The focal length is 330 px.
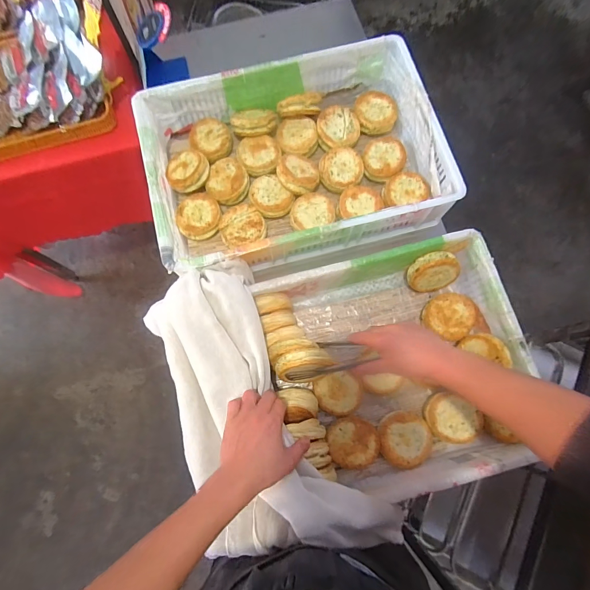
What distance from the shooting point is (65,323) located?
1.540m

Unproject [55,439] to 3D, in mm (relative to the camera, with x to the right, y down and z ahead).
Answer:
(-1026, 626, 1342)

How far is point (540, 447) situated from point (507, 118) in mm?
2143

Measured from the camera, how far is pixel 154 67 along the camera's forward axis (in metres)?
0.895

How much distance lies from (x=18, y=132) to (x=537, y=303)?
75.68 inches

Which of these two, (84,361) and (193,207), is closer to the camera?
(193,207)

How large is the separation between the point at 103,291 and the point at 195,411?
1310mm

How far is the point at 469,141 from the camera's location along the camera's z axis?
1830 mm

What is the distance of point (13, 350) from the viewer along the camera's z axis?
1502 mm

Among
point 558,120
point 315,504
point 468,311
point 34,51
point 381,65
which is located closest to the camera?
point 315,504

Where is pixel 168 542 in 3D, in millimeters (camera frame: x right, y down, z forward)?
(-148, 291, 360)

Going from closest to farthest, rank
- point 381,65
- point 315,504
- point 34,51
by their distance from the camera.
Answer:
point 315,504 → point 381,65 → point 34,51

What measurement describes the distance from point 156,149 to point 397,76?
0.557 metres

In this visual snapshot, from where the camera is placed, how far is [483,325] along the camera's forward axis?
0.658m

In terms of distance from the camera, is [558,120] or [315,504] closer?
[315,504]

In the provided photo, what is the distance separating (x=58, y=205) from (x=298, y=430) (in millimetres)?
1093

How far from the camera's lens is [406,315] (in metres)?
0.705

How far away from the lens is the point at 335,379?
0.636m

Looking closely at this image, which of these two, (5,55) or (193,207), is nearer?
(193,207)

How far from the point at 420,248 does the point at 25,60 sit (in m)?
1.143

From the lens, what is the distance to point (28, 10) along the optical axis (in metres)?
0.932

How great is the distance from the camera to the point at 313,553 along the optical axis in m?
0.432

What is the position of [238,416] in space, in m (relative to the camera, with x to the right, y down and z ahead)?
(-0.086, 0.185, 0.480)
